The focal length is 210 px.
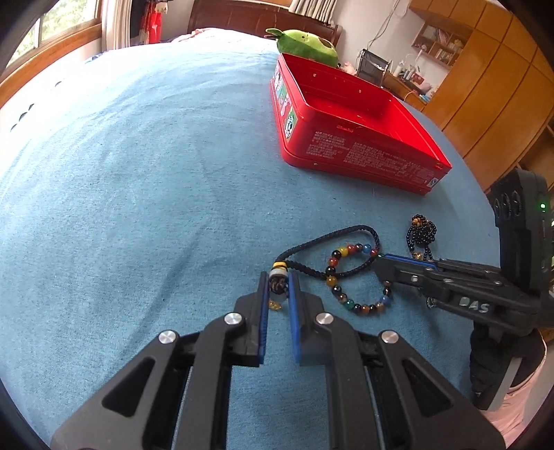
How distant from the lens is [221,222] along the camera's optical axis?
0.502 ft

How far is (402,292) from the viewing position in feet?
0.561

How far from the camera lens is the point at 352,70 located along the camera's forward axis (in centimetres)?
198.0

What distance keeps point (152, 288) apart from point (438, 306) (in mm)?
181

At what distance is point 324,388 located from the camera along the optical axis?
11.2 centimetres

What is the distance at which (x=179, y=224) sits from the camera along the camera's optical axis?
142 millimetres

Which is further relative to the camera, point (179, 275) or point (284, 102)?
point (284, 102)

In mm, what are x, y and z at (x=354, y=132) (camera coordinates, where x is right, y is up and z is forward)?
(72, 89, 176)

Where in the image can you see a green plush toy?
(305, 43)

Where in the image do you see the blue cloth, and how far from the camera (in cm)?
(139, 173), 15.2 cm

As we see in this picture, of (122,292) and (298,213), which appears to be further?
(298,213)

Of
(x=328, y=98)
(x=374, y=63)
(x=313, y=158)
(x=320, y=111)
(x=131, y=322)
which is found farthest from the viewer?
(x=374, y=63)

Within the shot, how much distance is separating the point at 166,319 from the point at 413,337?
20.6 cm

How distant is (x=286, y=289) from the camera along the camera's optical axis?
0.388 feet

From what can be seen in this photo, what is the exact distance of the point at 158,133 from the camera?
182 mm

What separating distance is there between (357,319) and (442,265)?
0.100m

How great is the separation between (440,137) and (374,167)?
67.5 centimetres

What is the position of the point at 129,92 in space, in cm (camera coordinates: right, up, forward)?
(-22.3, 20.2, 21.2)

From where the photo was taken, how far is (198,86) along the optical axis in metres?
0.254

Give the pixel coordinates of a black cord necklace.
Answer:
(332, 235)
